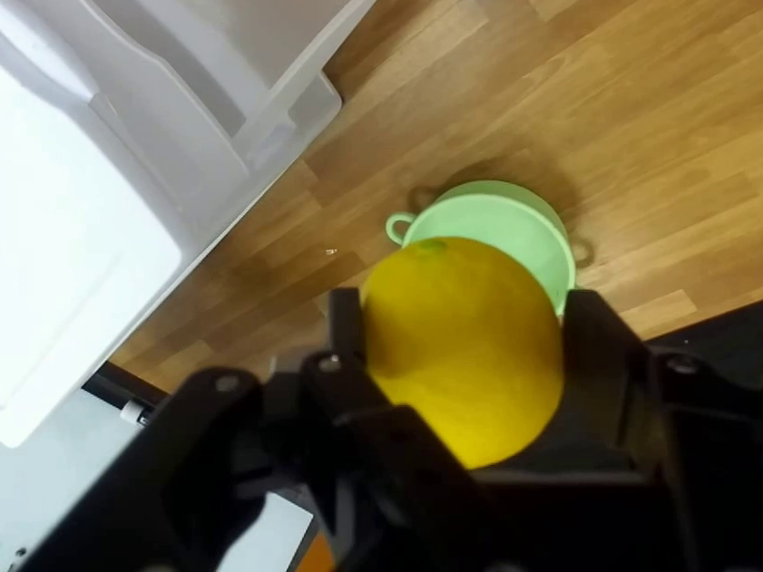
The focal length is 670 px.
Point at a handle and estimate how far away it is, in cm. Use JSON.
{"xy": [401, 217], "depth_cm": 61.8}
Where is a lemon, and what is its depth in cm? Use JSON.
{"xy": [461, 324], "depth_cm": 16.1}
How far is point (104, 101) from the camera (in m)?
0.356
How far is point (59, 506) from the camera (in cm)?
61.3
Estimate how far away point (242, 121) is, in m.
0.470
